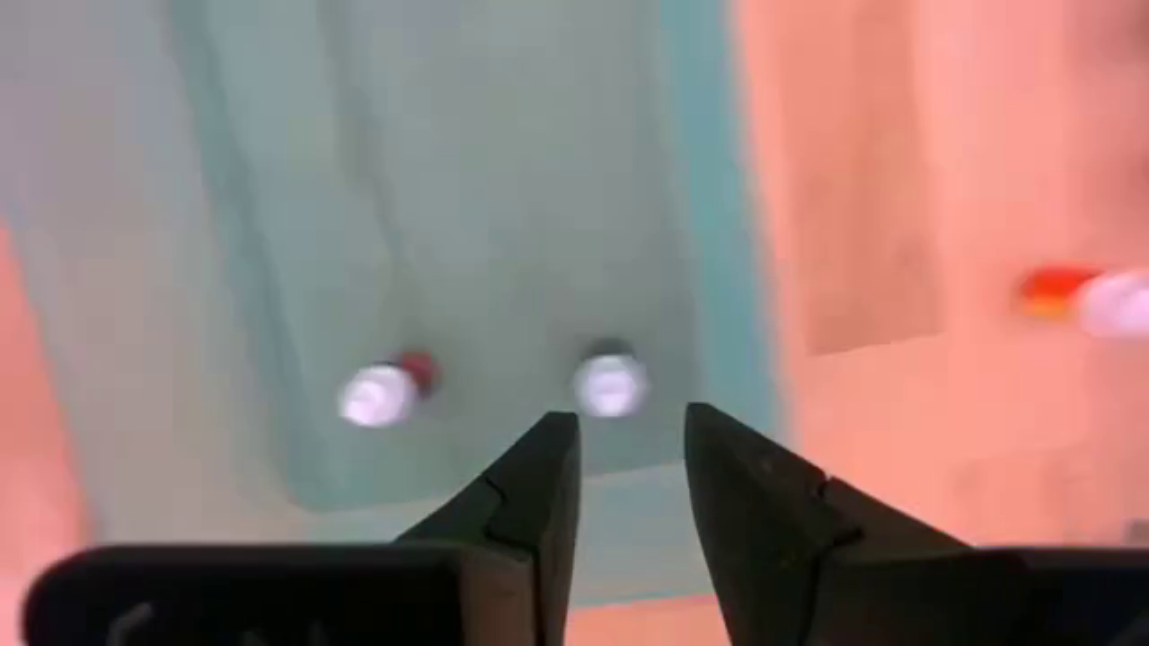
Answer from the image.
The real-world width of the white cap near 381,392 is close to 1.8 centimeters.
From the lens, the white cap near 381,392 is about 18.0 centimeters away.
